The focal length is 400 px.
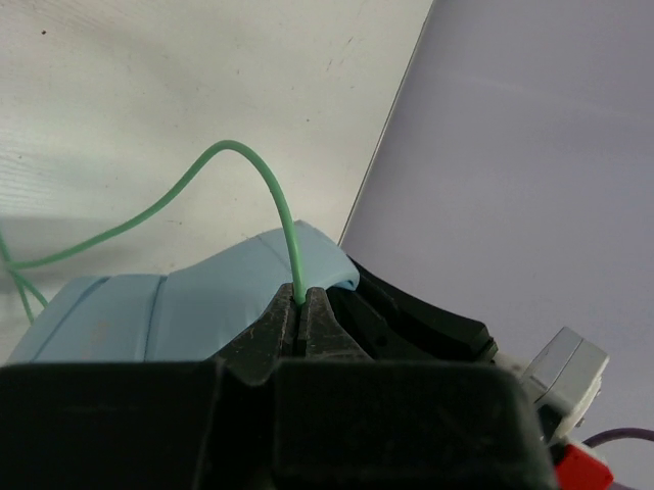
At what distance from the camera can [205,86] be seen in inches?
14.26

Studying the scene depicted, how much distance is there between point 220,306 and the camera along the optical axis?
0.584ft

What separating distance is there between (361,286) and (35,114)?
0.25m

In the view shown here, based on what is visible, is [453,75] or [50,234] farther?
[453,75]

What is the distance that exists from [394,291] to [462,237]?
43.0 centimetres

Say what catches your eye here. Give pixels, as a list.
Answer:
- thin pale green cable [197, 166]
- headphones [273, 183]

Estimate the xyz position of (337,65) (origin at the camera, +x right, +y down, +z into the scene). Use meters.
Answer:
(0.023, -0.225, 0.492)

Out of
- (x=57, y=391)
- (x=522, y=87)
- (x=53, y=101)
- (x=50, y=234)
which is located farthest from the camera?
(x=522, y=87)

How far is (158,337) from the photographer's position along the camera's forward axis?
0.17 m

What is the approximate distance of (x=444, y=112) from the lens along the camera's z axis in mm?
654

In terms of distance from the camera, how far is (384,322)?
0.25m

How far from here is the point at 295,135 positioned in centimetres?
48.7

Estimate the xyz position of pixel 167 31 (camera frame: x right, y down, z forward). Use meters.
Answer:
(-0.120, -0.172, 0.314)

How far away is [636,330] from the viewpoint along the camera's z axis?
533 mm

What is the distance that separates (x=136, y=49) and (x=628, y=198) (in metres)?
0.60

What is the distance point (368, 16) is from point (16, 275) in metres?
0.47

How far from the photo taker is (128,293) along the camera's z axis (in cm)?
18.7

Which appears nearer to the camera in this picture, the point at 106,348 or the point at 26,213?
the point at 106,348
